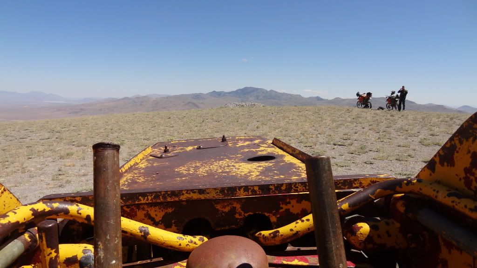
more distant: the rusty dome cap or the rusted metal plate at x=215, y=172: the rusted metal plate
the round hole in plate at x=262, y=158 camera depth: 1740 mm
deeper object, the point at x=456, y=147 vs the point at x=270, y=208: the point at x=270, y=208
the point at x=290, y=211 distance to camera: 1197 mm
